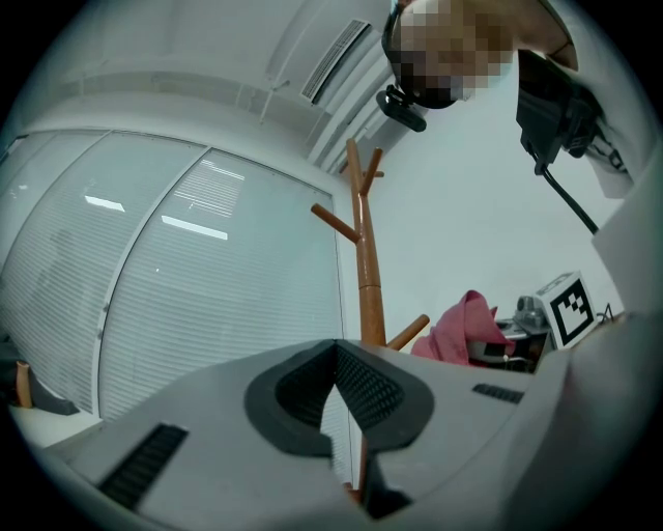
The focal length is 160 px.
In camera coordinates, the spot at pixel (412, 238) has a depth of 84.9 centimeters.
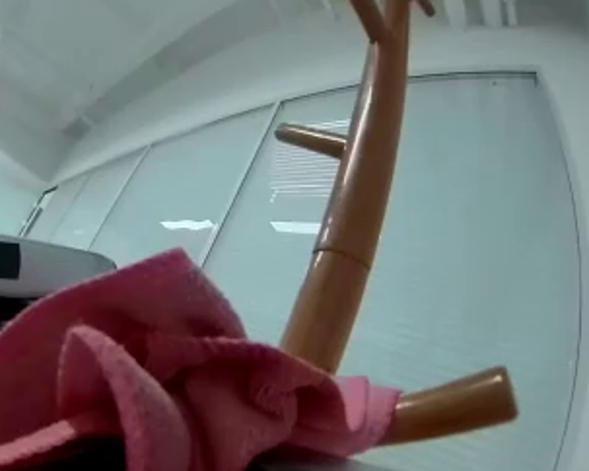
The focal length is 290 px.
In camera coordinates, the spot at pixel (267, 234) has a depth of 92.3 centimeters.
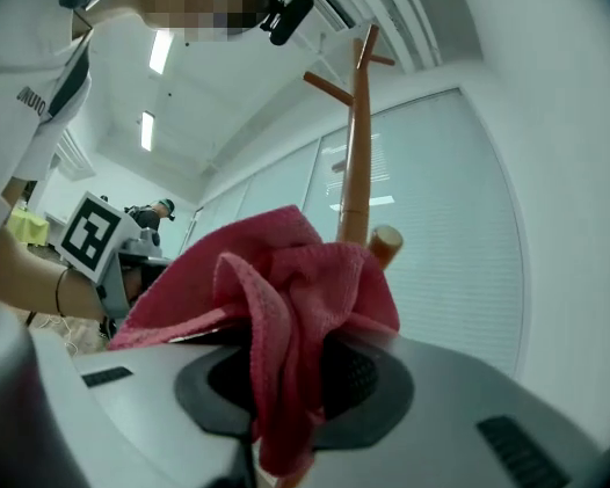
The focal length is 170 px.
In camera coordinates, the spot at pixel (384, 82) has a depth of 100.4 centimeters.
